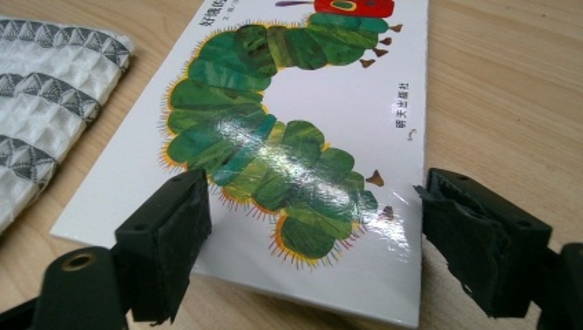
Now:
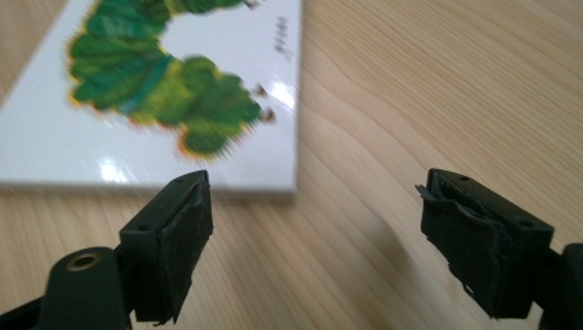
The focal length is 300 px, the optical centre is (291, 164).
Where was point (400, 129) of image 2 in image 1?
hidden
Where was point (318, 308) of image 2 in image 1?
out of view
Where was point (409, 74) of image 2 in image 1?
hidden
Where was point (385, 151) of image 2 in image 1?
hidden
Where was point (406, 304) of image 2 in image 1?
out of view
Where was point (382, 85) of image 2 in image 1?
hidden
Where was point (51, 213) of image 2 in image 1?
out of view
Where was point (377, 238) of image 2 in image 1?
out of view
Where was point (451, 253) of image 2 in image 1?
on the gripper
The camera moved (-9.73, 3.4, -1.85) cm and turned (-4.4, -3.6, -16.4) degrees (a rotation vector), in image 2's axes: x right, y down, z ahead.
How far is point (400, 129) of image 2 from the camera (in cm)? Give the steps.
Match in image 1: hidden, so can't triangulate
Depth by eye ≈ 13.7 cm
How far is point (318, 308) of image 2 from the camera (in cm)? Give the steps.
Match in image 1: out of view, so can't triangulate
Depth by eye ≈ 10.5 cm
